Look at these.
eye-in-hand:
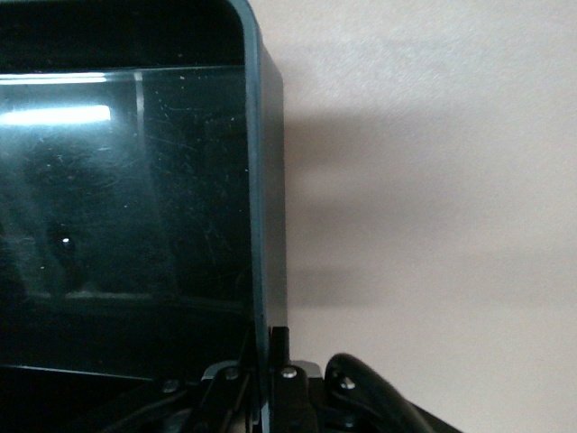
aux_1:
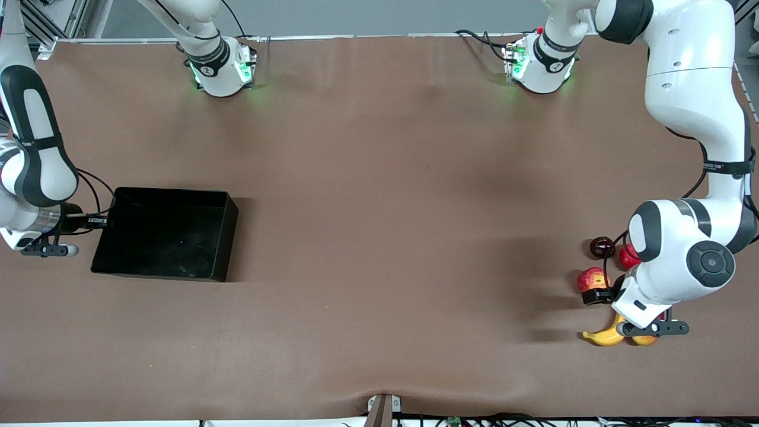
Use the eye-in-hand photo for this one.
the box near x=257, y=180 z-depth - 107mm
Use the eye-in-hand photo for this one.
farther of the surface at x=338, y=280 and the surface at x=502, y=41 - The surface at x=338, y=280
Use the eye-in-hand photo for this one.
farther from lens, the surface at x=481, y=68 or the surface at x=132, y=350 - The surface at x=132, y=350
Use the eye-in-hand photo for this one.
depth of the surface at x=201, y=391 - 114mm
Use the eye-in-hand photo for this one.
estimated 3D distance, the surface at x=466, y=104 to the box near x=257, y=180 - 135mm
